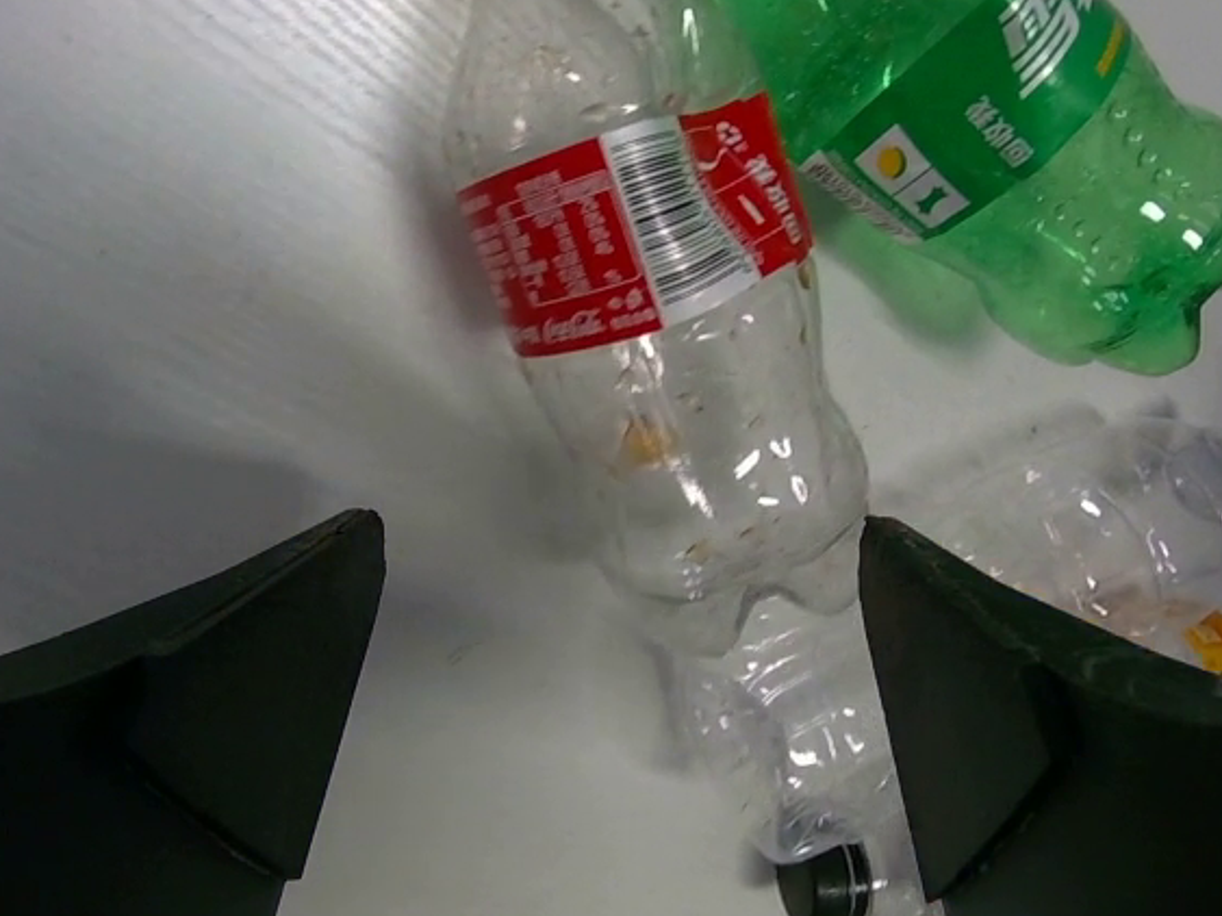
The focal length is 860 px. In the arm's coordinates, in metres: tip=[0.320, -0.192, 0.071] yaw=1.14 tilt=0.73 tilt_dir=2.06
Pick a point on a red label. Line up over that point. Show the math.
Red label: at (624, 233)
Where the gripper would land: (585, 505)
Offset right in the image ≈ 0.001 m
Offset up in the image ≈ 0.051 m
Image right, in the arm's axes = (cos(yaw), sin(yaw)) = (cos(1.14), sin(1.14)) = (0.418, 0.909)
Image up, in the arm's axes = (-sin(yaw), cos(yaw)) = (-0.909, 0.418)
Move = offset right × image right + offset up × image up = 0.001 × (0.418, 0.909) + 0.051 × (-0.909, 0.418) = (-0.046, 0.022) m
New position = tip + move = (0.320, -0.192) + (-0.046, 0.022) = (0.274, -0.170) m
Length of the move = √((-0.046)² + 0.022²) = 0.051 m
Lined up already (within 0.02 m)? 0.051 ≥ 0.02, so no
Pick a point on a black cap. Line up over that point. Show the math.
Black cap: at (825, 893)
Where the gripper would land: (585, 505)
Offset right in the image ≈ 0.084 m
Offset up in the image ≈ -0.152 m
Image right, in the arm's axes = (cos(yaw), sin(yaw)) = (cos(1.14), sin(1.14)) = (0.418, 0.909)
Image up, in the arm's axes = (-sin(yaw), cos(yaw)) = (-0.909, 0.418)
Move = offset right × image right + offset up × image up = 0.084 × (0.418, 0.909) + (-0.152) × (-0.909, 0.418) = (0.173, 0.013) m
New position = tip + move = (0.320, -0.192) + (0.173, 0.013) = (0.493, -0.179) m
Length of the move = √(0.173² + 0.013²) = 0.173 m
Lined up already (within 0.02 m)? 0.173 ≥ 0.02, so no
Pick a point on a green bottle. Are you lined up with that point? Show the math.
Green bottle: at (964, 92)
Where the gripper would land: (585, 505)
Offset right in the image ≈ 0.071 m
Offset up in the image ≈ 0.073 m
Image right, in the arm's axes = (cos(yaw), sin(yaw)) = (cos(1.14), sin(1.14)) = (0.418, 0.909)
Image up, in the arm's axes = (-sin(yaw), cos(yaw)) = (-0.909, 0.418)
Move = offset right × image right + offset up × image up = 0.071 × (0.418, 0.909) + 0.073 × (-0.909, 0.418) = (-0.037, 0.095) m
New position = tip + move = (0.320, -0.192) + (-0.037, 0.095) = (0.283, -0.097) m
Length of the move = √((-0.037)² + 0.095²) = 0.102 m
Lined up (within 0.02 m)? 0.102 ≥ 0.02, so no
